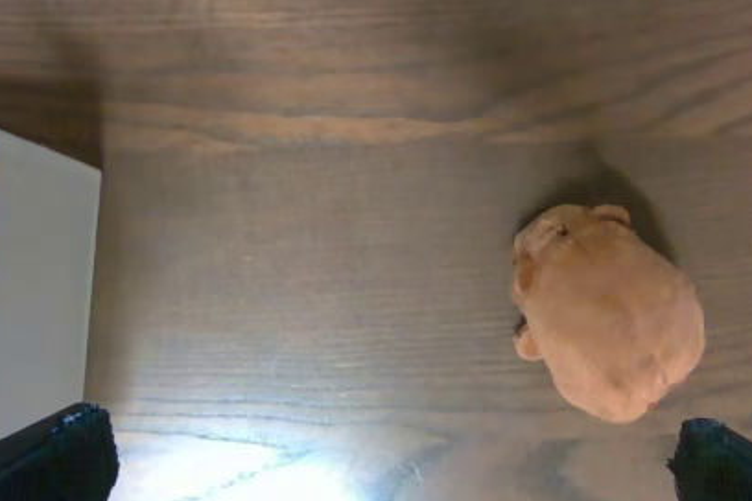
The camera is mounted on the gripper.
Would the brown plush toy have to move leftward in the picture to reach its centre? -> Yes
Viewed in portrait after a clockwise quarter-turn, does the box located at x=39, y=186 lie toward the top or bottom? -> Top
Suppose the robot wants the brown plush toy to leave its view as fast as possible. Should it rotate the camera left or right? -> Left
